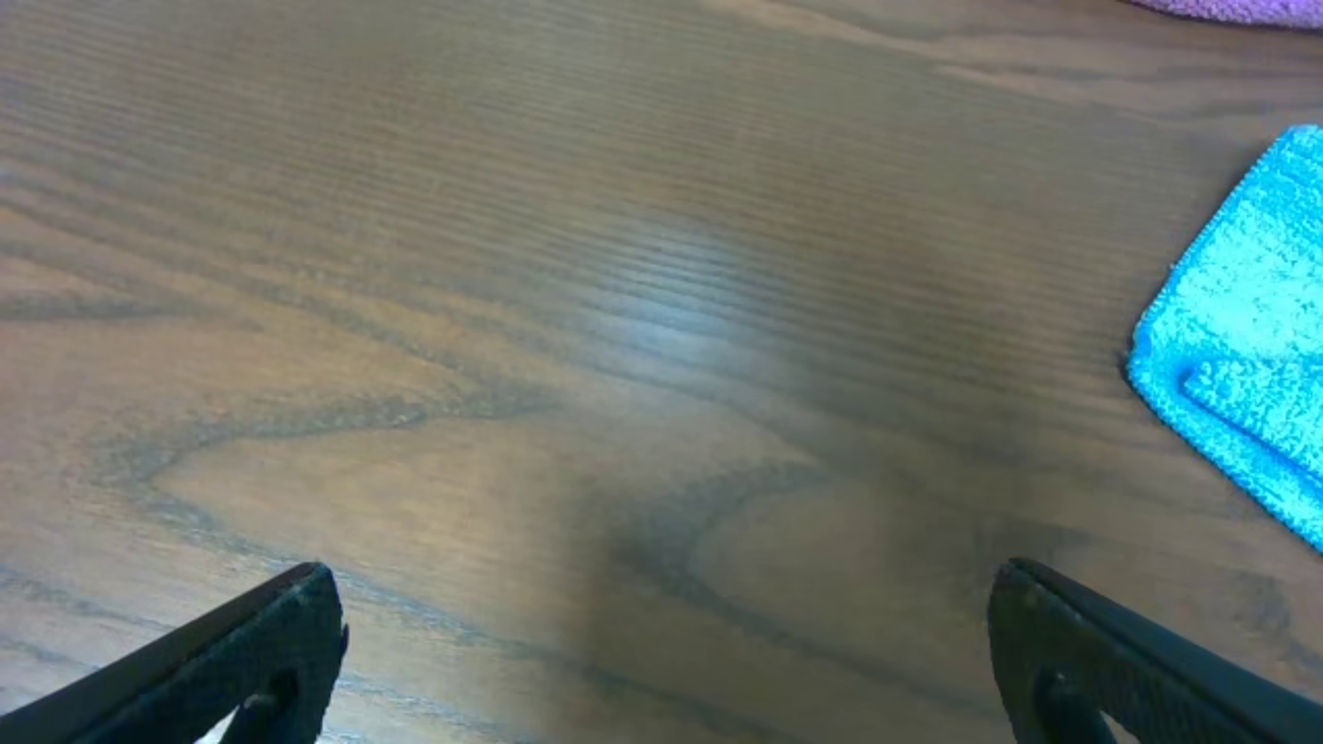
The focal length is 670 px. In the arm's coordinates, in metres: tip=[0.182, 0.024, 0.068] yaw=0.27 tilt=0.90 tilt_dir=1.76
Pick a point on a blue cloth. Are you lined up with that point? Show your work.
Blue cloth: pixel (1228, 333)
Where the gripper would land, going straight down: (623, 655)
Offset right in the picture ≈ 0.200 m
Offset up in the picture ≈ 0.101 m
Picture right, in the arm's axes = (cos(yaw), sin(yaw)) = (cos(0.27), sin(0.27)) = (0.964, 0.267)
Picture up, in the arm's axes = (-sin(yaw), cos(yaw)) = (-0.267, 0.964)
Move = offset right × picture right + offset up × picture up = 0.200 × (0.964, 0.267) + 0.101 × (-0.267, 0.964) = (0.166, 0.151) m
Target = tip + move = (0.182, 0.024) + (0.166, 0.151) = (0.348, 0.175) m
Distance to move = √(0.166² + 0.151²) = 0.224 m
Lined up (within 0.02 m)? 0.224 ≥ 0.02, so no
